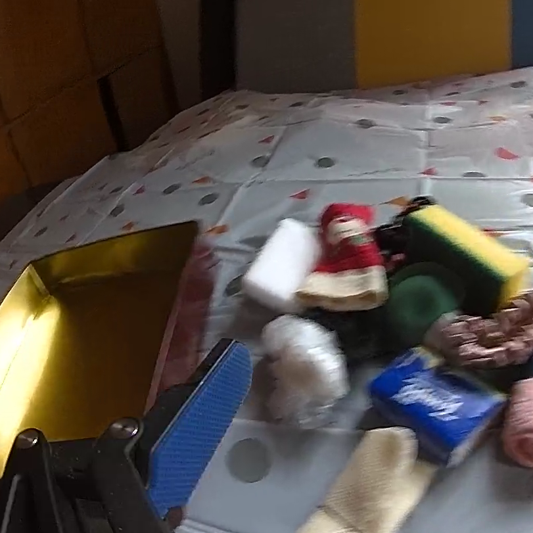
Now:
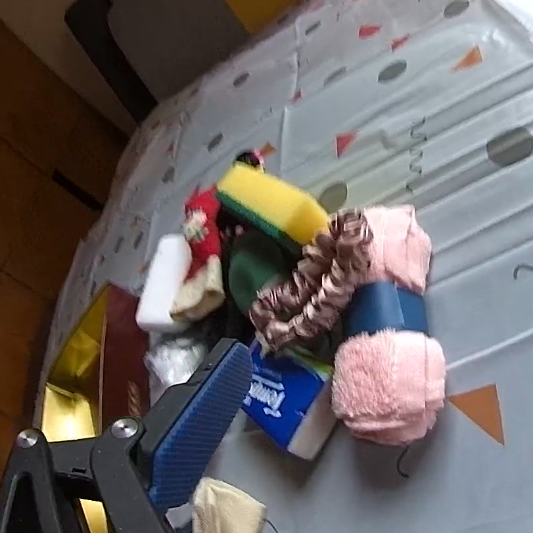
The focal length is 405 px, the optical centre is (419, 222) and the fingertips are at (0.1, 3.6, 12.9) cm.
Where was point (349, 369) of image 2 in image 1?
out of view
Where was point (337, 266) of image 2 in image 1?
out of view
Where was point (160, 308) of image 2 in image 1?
[277, 281]
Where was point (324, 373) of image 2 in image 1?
[499, 396]
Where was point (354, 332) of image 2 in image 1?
out of view
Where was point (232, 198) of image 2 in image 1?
[443, 232]
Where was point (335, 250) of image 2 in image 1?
out of view
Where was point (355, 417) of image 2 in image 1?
out of view
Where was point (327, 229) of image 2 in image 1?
out of view
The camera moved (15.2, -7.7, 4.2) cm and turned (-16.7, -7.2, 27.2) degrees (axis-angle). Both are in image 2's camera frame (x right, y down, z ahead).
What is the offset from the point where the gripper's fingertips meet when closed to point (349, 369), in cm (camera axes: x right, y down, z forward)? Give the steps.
Match in image 1: out of view, so can't triangulate
Depth by eye ≈ 17.3 cm
Right of the camera ≈ -3.1 cm
Down from the camera ≈ 6.6 cm
Offset = (right, down, depth) − fingertips = (-3.1, 6.6, 17.3) − (0.1, 3.6, 12.9) = (-3.2, 3.0, 4.4) cm
Between the fingers? no
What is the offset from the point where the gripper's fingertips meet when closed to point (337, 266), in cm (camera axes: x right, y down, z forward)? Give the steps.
Match in image 1: out of view, so can't triangulate
Depth by eye ≈ 19.3 cm
Right of the camera = (x − centre x) × depth ÷ focal length = (337 − 419) × 19.3 ÷ 405 = -3.9 cm
Down from the camera = (y − centre y) × depth ÷ focal length = (266 − 222) × 19.3 ÷ 405 = 2.1 cm
Offset = (right, down, depth) − fingertips = (-3.9, 2.1, 19.3) − (0.1, 3.6, 12.9) = (-4.0, -1.5, 6.4) cm
Between the fingers? no
